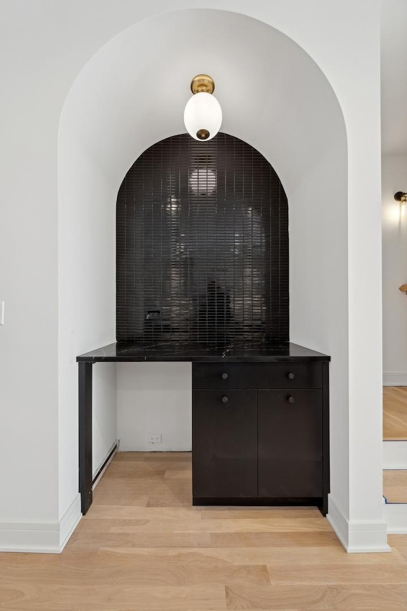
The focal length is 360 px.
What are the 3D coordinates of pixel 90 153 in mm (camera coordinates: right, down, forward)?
(-677, -912, 2188)

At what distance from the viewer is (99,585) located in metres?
1.52

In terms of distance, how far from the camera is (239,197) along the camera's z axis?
281cm

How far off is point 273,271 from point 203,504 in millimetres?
1667

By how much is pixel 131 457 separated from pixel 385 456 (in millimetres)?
1739

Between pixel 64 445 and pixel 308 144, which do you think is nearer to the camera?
pixel 64 445

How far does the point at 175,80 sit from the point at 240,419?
1972 mm

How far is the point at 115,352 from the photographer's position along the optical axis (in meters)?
2.14

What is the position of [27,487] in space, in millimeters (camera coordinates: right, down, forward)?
(-853, 886, 1770)

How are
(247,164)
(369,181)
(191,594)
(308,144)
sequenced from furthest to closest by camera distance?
(247,164), (308,144), (369,181), (191,594)

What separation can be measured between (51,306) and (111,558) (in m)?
1.20

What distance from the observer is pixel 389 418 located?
2498 mm

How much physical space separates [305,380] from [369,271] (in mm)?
685

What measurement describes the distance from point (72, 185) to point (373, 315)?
168cm

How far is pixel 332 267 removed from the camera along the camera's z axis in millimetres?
1938

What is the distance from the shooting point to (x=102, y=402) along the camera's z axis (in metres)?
2.47

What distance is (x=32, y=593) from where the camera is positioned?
4.87 ft

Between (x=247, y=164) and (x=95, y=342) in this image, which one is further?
(x=247, y=164)

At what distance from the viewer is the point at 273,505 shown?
2.10 metres

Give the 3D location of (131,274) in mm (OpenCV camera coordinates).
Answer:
(-557, -238, 2838)

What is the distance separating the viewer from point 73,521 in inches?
74.5

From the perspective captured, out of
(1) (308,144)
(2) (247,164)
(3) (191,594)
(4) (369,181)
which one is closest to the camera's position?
(3) (191,594)
